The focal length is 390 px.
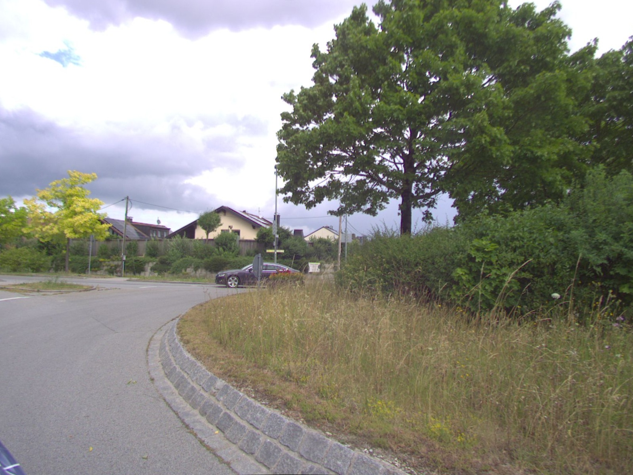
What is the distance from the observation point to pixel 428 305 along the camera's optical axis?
24.8 feet

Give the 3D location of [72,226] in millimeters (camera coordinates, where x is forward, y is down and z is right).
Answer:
(25140, -707, -16144)

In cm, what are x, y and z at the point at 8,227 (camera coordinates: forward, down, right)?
(3058, -80, -2503)

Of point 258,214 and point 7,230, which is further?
point 258,214

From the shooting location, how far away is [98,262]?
1350 inches

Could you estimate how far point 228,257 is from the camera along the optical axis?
31.1 m

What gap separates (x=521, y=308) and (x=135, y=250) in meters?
34.5

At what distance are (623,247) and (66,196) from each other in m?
30.2

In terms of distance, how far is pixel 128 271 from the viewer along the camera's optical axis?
31.8 meters

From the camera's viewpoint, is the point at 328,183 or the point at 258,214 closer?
the point at 328,183

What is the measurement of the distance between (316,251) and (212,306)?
20076mm

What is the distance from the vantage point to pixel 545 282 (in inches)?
228

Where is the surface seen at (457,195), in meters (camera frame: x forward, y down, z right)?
(15.66, -1.58, 5.44)

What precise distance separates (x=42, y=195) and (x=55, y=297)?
16817 millimetres

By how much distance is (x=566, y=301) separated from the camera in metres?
5.61

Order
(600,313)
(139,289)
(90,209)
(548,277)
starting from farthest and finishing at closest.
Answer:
1. (90,209)
2. (139,289)
3. (548,277)
4. (600,313)

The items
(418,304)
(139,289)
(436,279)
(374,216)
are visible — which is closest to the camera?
(436,279)

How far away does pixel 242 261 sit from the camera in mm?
30694

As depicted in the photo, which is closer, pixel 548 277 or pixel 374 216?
pixel 548 277

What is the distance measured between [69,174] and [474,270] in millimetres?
29307

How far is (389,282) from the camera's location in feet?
25.7

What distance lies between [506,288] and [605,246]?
1276 mm

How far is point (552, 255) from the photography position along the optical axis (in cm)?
562
